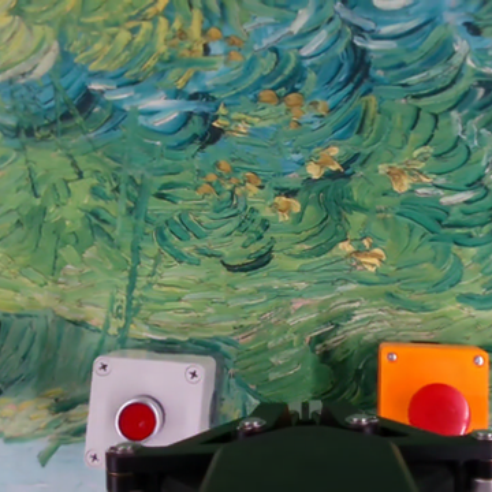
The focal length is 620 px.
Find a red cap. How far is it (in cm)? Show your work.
Pixel: (439, 414)
Endpoints: (410, 400), (471, 417)
Apparent span = sqrt((471 - 410)^2 + (417 - 400)^2) = 63 px
Physical span: about 3.9 cm
Distance from the camera = focal length * physical span / apparent span = 620 * 3.9 / 63 = 38.4 cm
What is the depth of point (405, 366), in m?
0.42
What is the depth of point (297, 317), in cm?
48.7
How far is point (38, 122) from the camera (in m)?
0.50
